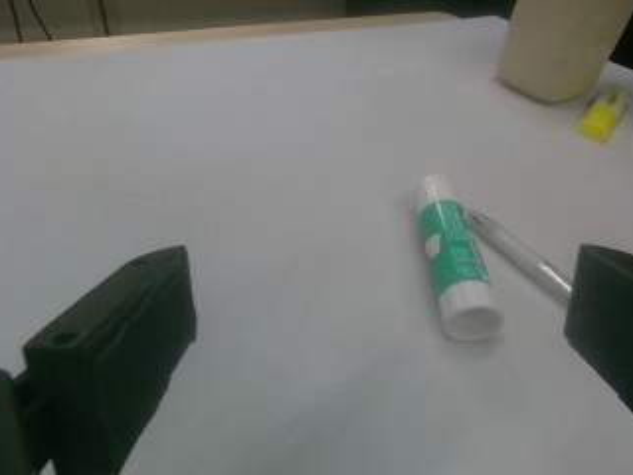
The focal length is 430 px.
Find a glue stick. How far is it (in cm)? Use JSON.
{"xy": [469, 315], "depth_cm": 17.9}
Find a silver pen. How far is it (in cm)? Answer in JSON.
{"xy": [552, 282], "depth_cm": 21.6}
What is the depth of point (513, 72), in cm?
41.3
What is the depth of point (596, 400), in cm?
17.8
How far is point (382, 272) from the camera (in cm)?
21.9
